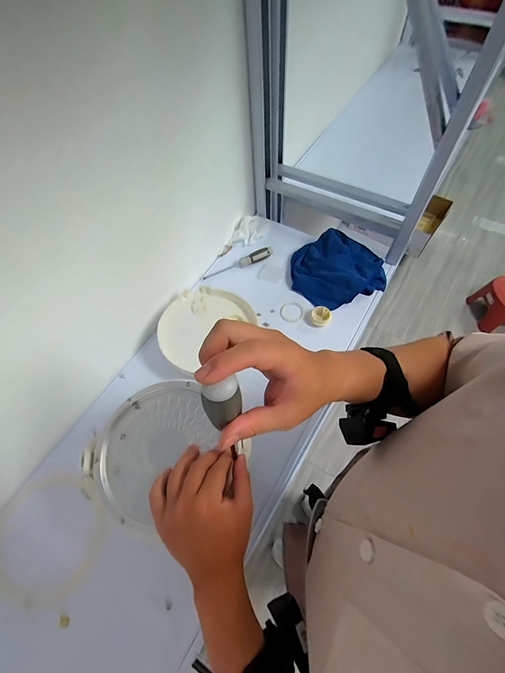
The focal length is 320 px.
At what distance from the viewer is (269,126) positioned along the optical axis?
2.414ft

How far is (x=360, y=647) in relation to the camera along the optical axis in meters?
0.224

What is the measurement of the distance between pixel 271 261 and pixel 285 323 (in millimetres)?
182

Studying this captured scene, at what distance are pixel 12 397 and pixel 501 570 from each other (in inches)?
31.85

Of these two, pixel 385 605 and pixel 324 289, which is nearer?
pixel 385 605

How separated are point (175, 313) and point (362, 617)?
58.6cm

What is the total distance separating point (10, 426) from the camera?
2.110 feet

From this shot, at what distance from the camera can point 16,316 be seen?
0.696 metres

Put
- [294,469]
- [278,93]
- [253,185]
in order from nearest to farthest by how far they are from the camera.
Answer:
[278,93], [253,185], [294,469]

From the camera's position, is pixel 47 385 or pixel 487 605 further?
pixel 47 385

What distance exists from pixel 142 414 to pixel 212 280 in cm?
43.4

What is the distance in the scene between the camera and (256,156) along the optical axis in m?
0.778

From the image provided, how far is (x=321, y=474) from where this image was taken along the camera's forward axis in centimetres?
147.7

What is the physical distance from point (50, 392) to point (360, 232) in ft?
3.036

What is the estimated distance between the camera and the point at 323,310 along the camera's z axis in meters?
0.716

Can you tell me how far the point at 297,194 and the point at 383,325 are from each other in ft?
4.323

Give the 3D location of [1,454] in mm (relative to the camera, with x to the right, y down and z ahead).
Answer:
(-485, 228, 618)

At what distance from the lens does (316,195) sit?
0.827 metres

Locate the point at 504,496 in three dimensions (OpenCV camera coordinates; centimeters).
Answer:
(15.6, 9.9, 19.8)

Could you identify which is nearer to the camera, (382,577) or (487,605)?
(487,605)

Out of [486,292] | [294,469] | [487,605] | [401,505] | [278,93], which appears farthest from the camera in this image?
[486,292]

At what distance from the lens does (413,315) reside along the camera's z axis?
194.2 centimetres

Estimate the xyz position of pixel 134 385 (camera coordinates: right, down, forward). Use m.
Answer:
(-0.250, 0.103, 0.677)
